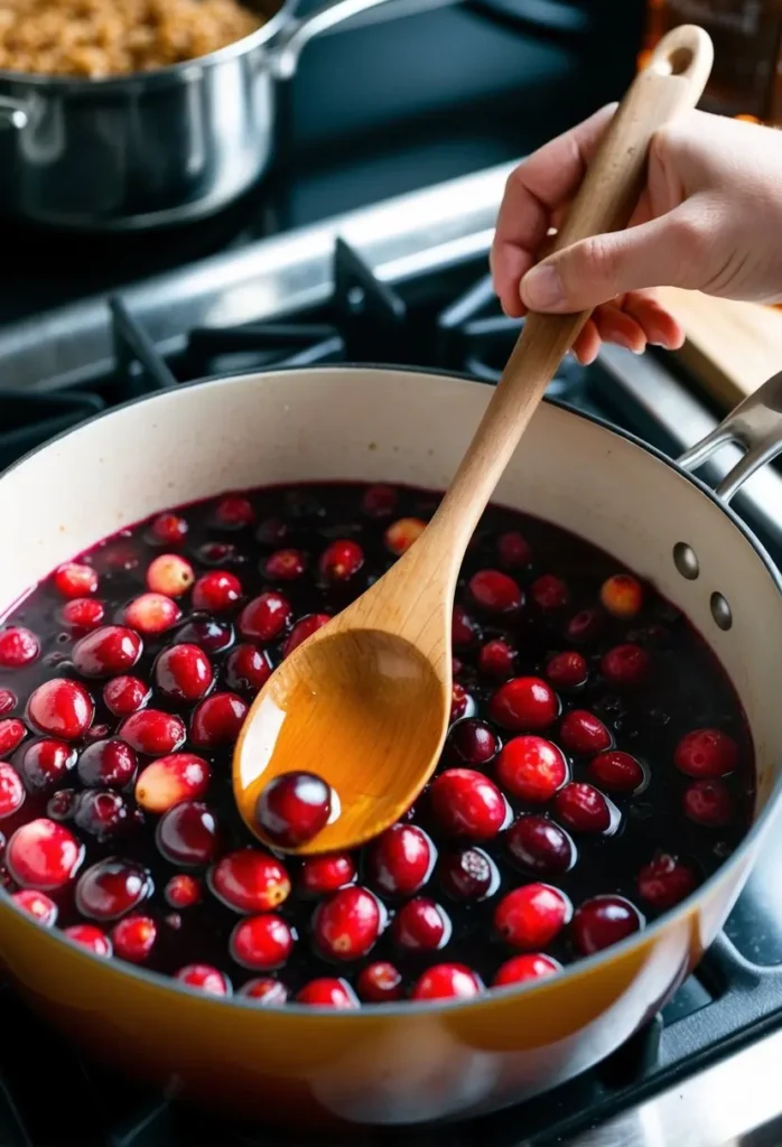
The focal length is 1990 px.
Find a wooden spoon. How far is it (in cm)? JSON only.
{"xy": [405, 616], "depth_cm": 53.0}
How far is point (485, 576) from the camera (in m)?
0.59
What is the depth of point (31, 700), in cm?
54.7
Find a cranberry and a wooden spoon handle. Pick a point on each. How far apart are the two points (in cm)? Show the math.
Cranberry: at (294, 809), depth: about 49.8 cm
Wooden spoon handle: at (558, 332), depth: about 55.6 cm
Difference in the image plane: about 14.5 cm
Depth difference = 55.6 - 49.8 = 5.8 cm
Total distance = sqrt(difference in the image plane^2 + depth difference^2) = sqrt(14.5^2 + 5.8^2) = 15.6 cm
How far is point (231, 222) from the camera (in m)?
0.74
